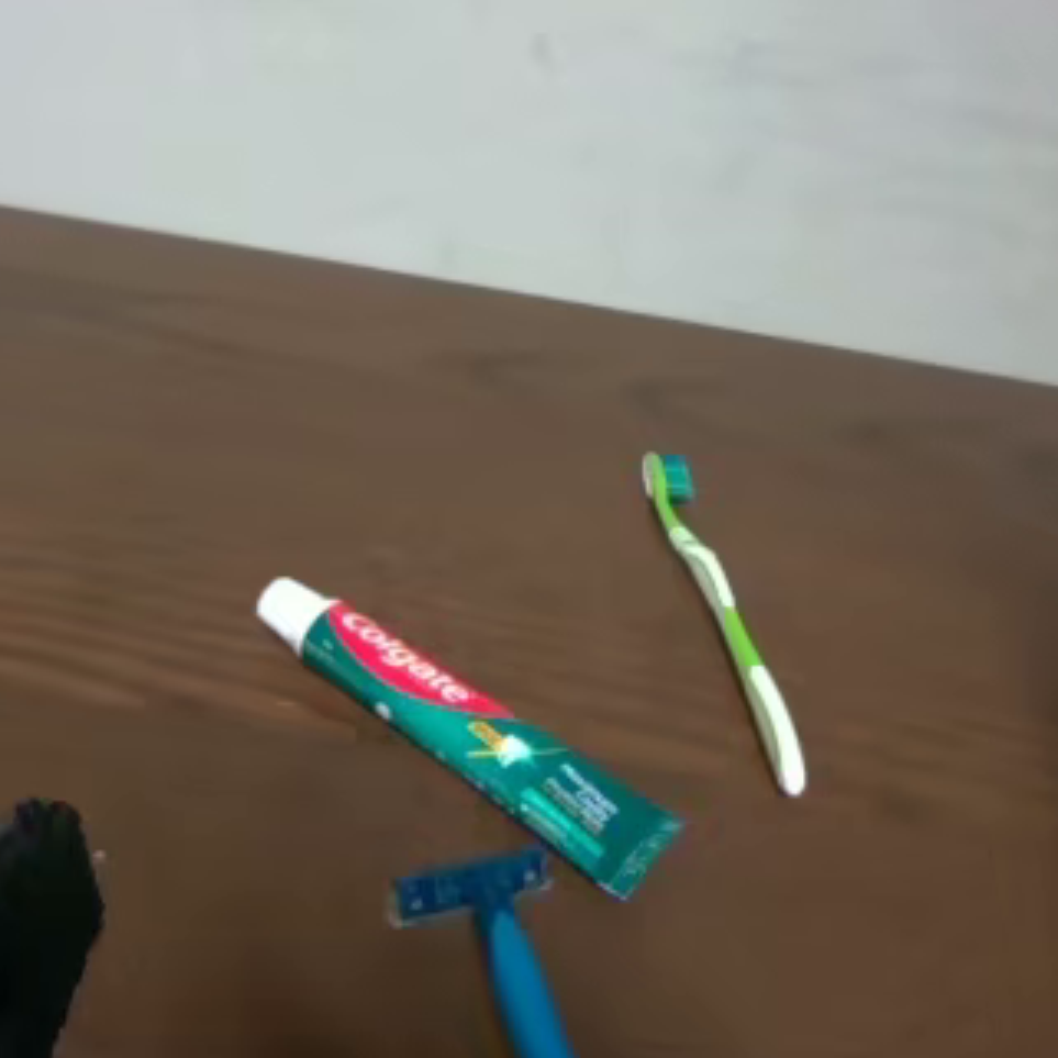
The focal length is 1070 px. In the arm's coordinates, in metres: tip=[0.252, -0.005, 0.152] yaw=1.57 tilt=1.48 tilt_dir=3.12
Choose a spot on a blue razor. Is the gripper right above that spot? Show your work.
Blue razor: at (476, 884)
Going straight down, the gripper lands: below the picture
Gap right in the picture ≈ 0.005 m
Gap up in the picture ≈ 0.119 m
Picture right, in the arm's axes = (cos(yaw), sin(yaw)) = (cos(1.57), sin(1.57)) = (0.001, 1.000)
Picture up, in the arm's axes = (-sin(yaw), cos(yaw)) = (-1.000, 0.001)
Move = gap right * picture right + gap up * picture up = 0.005 * (0.001, 1.000) + 0.119 * (-1.000, 0.001) = (-0.119, 0.005) m
Target = tip + move = (0.252, -0.005) + (-0.119, 0.005) = (0.133, 0.000) m
Distance to move = sqrt((-0.119)^2 + 0.005^2) = 0.119 m
Lined up (within 0.02 m)? 0.119 >= 0.02, so no
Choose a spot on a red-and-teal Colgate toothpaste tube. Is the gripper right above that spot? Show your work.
Red-and-teal Colgate toothpaste tube: at (608, 828)
Going straight down, the gripper lands: below the picture
Gap right in the picture ≈ 0.038 m
Gap up in the picture ≈ 0.135 m
Picture right, in the arm's axes = (cos(yaw), sin(yaw)) = (cos(1.57), sin(1.57)) = (0.001, 1.000)
Picture up, in the arm's axes = (-sin(yaw), cos(yaw)) = (-1.000, 0.001)
Move = gap right * picture right + gap up * picture up = 0.038 * (0.001, 1.000) + 0.135 * (-1.000, 0.001) = (-0.135, 0.038) m
Target = tip + move = (0.252, -0.005) + (-0.135, 0.038) = (0.117, 0.033) m
Distance to move = sqrt((-0.135)^2 + 0.038^2) = 0.140 m
Lined up (within 0.02 m)? 0.140 >= 0.02, so no
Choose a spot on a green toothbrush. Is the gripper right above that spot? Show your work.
Green toothbrush: at (667, 472)
Going straight down, the gripper lands: below the picture
Gap right in the picture ≈ 0.067 m
Gap up in the picture ≈ 0.323 m
Picture right, in the arm's axes = (cos(yaw), sin(yaw)) = (cos(1.57), sin(1.57)) = (0.001, 1.000)
Picture up, in the arm's axes = (-sin(yaw), cos(yaw)) = (-1.000, 0.001)
Move = gap right * picture right + gap up * picture up = 0.067 * (0.001, 1.000) + 0.323 * (-1.000, 0.001) = (-0.323, 0.067) m
Target = tip + move = (0.252, -0.005) + (-0.323, 0.067) = (-0.071, 0.062) m
Distance to move = sqrt((-0.323)^2 + 0.067^2) = 0.330 m
Lined up (within 0.02 m)? 0.330 >= 0.02, so no
